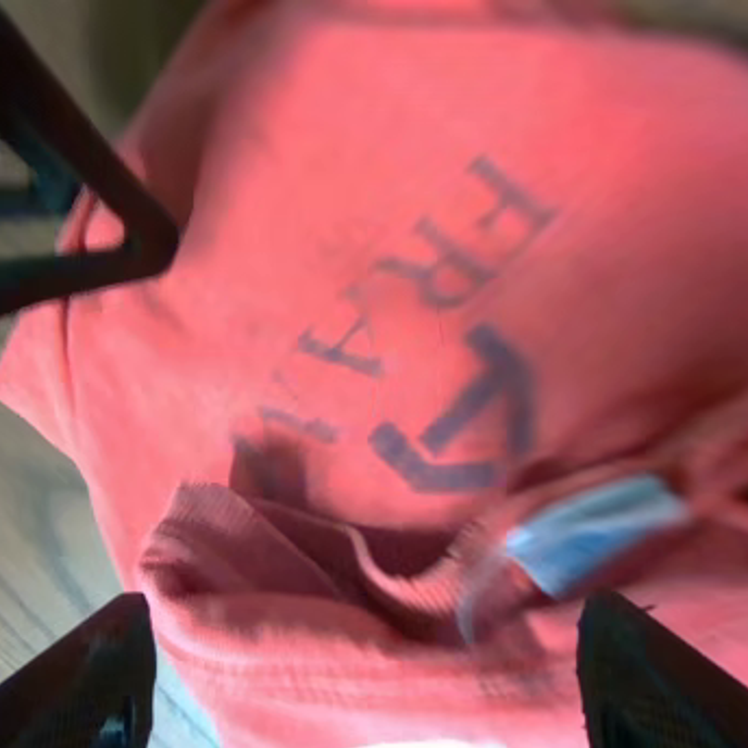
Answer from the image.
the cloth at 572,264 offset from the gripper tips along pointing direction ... 10.7 centimeters
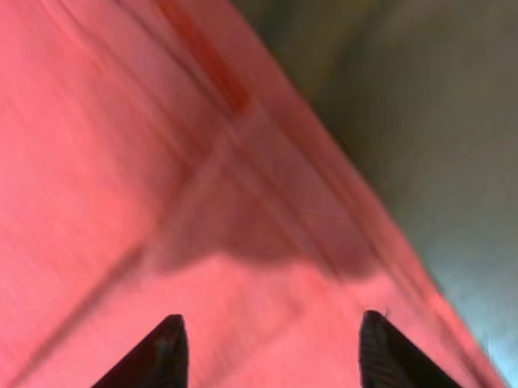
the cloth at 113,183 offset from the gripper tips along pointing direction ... 5.0 centimeters
